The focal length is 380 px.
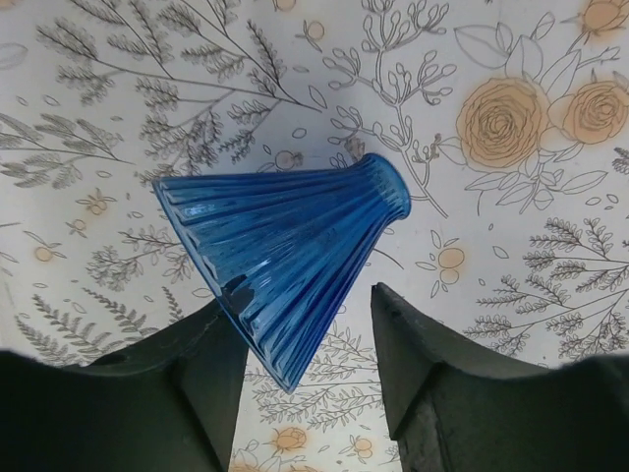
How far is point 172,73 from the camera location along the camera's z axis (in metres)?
0.163

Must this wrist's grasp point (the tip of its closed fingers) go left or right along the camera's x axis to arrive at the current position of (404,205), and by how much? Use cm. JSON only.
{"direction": "right", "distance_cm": 4.3}

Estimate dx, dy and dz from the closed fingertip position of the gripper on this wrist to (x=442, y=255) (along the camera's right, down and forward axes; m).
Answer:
(0.065, -0.012, 0.040)

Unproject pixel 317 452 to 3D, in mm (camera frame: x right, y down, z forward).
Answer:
(1, 133, 237)

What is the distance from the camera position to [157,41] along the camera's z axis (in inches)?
6.26

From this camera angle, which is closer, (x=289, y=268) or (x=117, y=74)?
(x=289, y=268)

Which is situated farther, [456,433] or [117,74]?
[117,74]

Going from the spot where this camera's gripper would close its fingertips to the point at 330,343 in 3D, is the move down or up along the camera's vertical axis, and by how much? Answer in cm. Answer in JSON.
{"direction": "down", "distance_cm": 3.7}

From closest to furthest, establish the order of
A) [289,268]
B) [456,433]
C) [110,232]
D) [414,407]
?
[456,433] → [414,407] → [289,268] → [110,232]

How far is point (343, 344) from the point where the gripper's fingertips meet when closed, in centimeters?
7.3

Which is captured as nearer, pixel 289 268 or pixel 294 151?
pixel 289 268

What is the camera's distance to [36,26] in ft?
0.519

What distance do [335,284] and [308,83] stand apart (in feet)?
0.286

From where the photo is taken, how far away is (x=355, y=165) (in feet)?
0.554

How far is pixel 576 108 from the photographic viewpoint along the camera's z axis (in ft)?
0.539

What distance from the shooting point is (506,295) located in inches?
7.73

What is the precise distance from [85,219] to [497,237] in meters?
0.203

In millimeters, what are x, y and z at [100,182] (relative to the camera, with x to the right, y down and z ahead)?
(-102, -27, 181)

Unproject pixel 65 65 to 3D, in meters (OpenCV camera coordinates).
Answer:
(-0.108, -0.075, 0.163)

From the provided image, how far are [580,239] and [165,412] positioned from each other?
0.652 ft

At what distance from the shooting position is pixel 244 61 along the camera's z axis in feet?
0.528

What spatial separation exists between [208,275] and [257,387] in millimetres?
128

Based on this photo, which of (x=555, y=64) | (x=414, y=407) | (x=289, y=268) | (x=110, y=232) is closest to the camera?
(x=414, y=407)

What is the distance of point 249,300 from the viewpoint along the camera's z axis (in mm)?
120

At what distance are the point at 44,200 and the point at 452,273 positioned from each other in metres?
0.204

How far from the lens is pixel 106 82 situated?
0.165 metres

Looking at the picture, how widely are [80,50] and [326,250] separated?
5.33 inches
